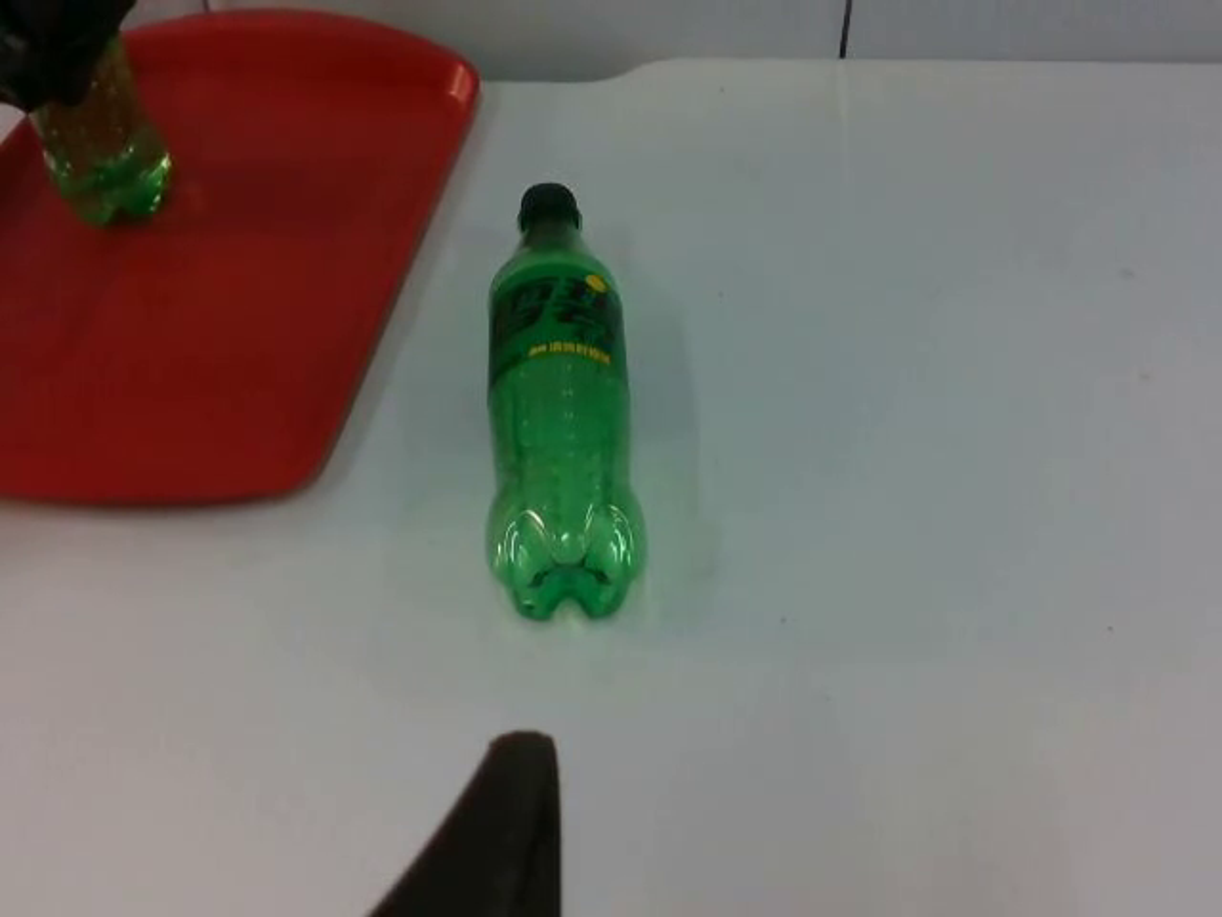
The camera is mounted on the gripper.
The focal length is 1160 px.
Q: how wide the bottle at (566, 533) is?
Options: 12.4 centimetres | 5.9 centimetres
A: 5.9 centimetres
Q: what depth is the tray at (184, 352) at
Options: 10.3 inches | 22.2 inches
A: 22.2 inches
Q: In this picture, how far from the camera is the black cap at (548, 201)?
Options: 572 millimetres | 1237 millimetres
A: 572 millimetres
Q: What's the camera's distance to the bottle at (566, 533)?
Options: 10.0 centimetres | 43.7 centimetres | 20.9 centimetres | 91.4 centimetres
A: 43.7 centimetres
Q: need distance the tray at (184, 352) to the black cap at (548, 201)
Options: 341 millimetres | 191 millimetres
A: 191 millimetres
